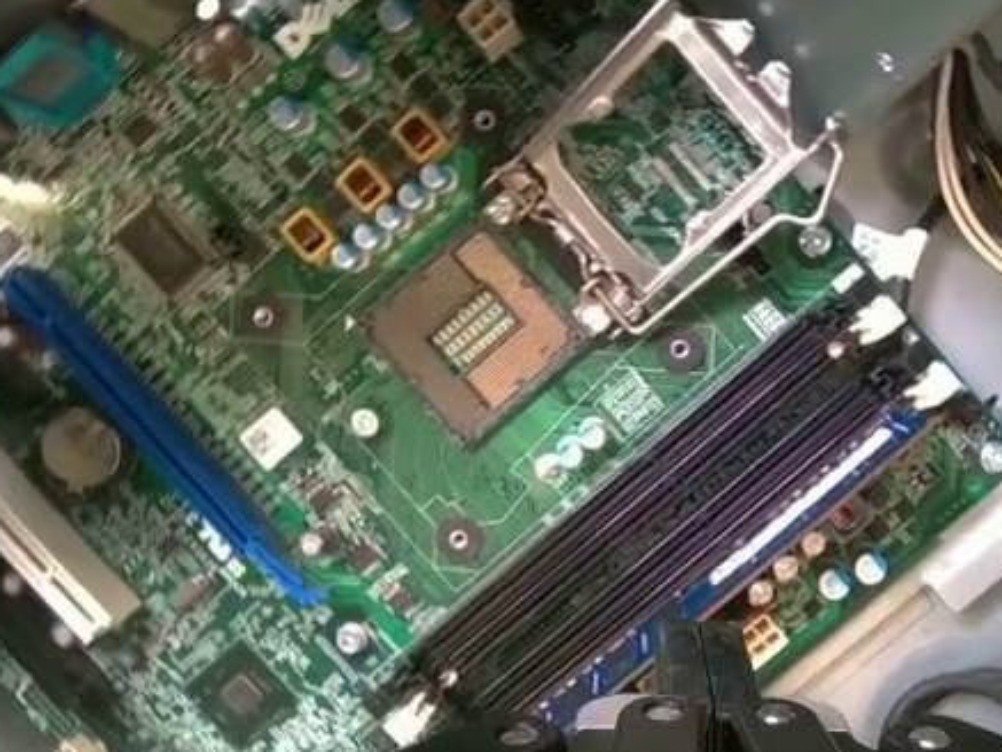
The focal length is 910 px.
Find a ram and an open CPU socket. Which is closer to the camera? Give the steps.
Ram: at (780, 533), depth: about 20.4 cm
Open CPU socket: at (473, 319), depth: about 22.7 cm
Compare the depths: 20.4 < 22.7
Closer: ram
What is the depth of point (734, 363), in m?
0.23
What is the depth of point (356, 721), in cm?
23.8
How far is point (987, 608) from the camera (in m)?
0.25
